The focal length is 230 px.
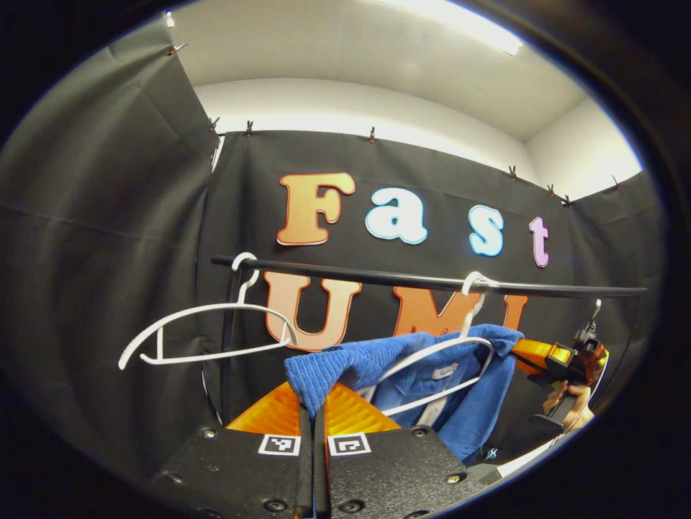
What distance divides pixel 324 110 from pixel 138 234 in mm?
1109

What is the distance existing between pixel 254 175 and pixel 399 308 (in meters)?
0.78

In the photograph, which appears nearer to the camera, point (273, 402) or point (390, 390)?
point (273, 402)

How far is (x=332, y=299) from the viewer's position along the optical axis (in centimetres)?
71.7

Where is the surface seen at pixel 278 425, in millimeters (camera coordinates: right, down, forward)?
(-27, 85, 74)

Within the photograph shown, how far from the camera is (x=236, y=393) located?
2.356ft

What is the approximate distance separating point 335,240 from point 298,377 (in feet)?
2.20

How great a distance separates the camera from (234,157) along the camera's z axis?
2.663 ft

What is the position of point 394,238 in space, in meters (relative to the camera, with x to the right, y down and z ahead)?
(0.172, -0.083, 0.783)

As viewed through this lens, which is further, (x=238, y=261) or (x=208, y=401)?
(x=208, y=401)

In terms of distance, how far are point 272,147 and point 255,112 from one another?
400 mm

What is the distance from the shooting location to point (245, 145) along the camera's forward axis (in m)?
0.83

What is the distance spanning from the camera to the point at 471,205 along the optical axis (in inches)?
32.74

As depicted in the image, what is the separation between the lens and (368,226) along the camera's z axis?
0.79 m

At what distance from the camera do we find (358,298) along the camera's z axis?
72.2 cm

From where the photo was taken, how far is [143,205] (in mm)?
447

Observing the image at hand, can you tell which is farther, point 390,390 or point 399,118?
point 399,118
